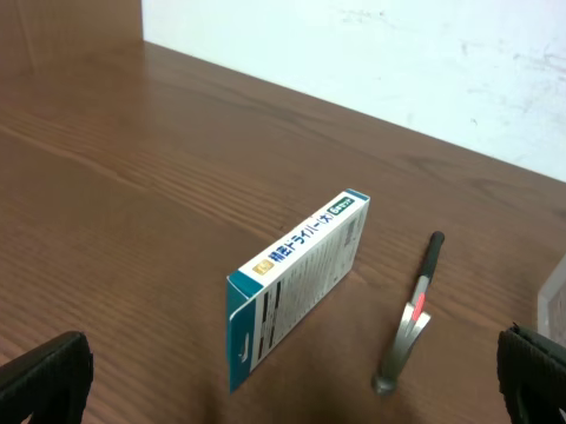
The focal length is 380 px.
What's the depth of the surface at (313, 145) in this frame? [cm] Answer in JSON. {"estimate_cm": 50.2}
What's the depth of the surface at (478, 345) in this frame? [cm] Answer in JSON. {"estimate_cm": 29.1}
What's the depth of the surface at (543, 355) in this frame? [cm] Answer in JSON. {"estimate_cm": 7.3}
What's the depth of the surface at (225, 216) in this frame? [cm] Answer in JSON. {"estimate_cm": 36.9}
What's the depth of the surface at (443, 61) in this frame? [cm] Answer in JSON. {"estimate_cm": 52.0}
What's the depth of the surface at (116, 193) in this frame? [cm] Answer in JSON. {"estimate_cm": 37.2}
